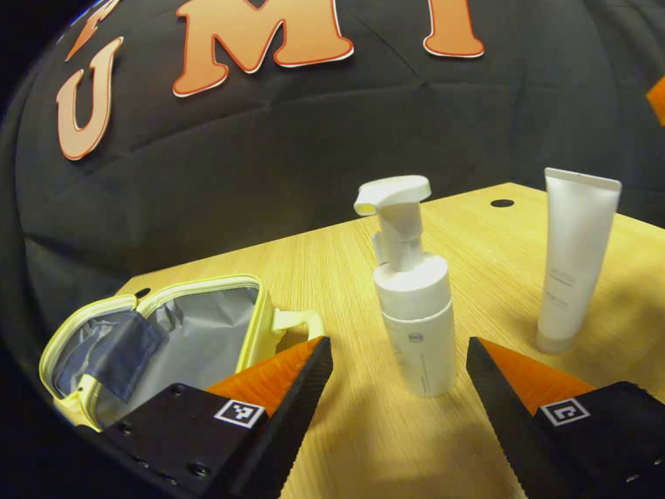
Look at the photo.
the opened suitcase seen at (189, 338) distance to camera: 34.5 cm.
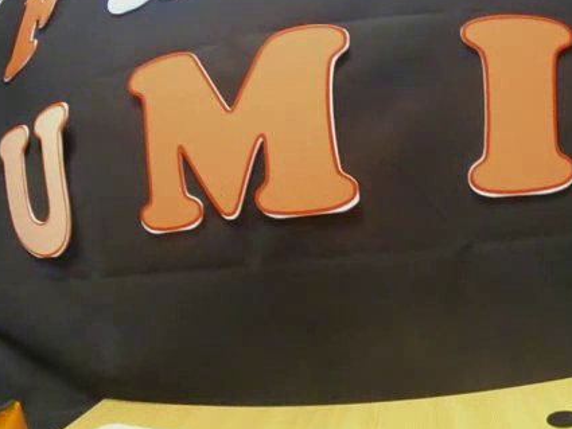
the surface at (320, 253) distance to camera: 65.6 cm.
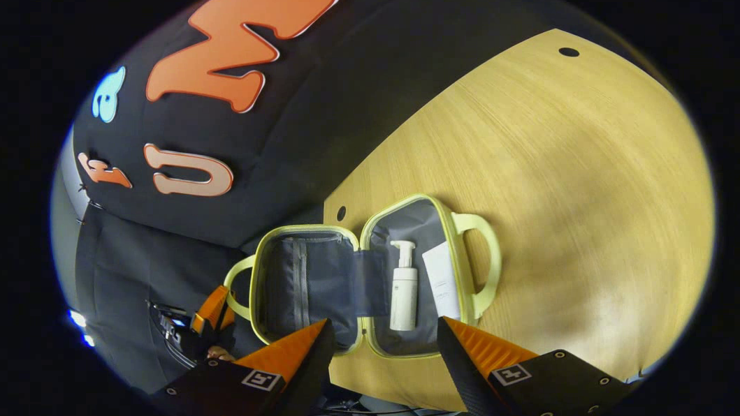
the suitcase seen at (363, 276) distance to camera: 43.1 cm.
